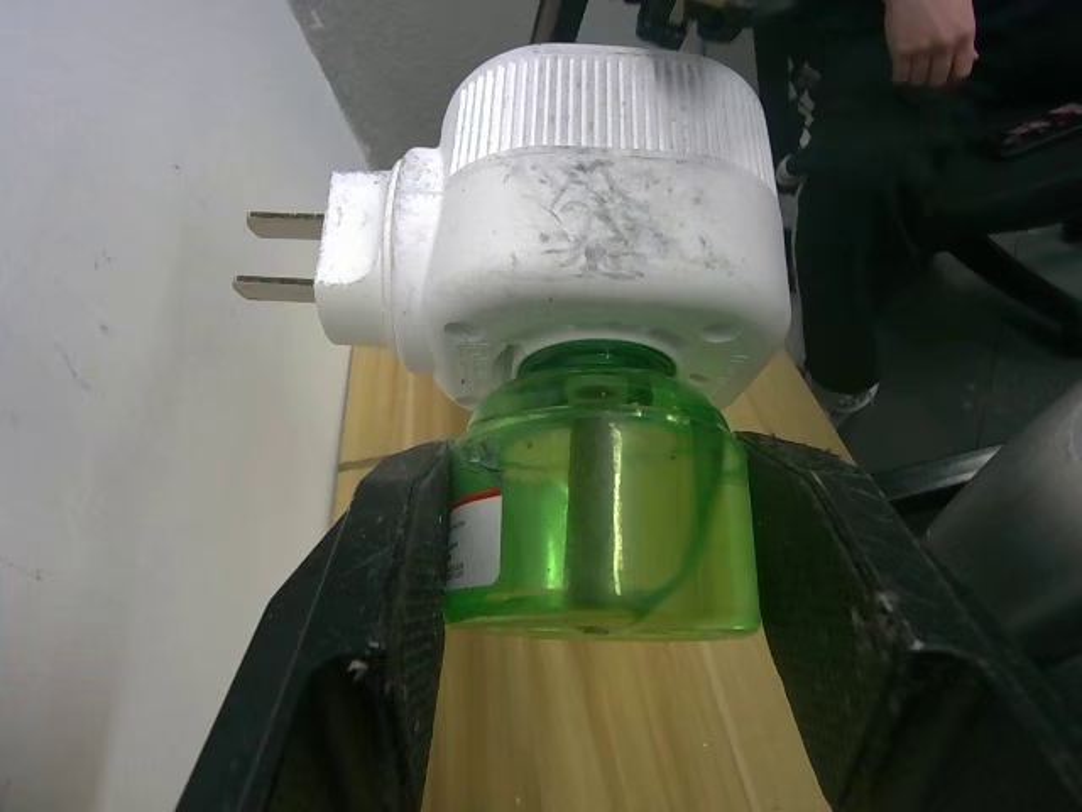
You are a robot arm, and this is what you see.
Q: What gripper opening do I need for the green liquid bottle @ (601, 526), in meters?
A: 0.04
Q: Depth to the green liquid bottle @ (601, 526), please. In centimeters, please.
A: 7
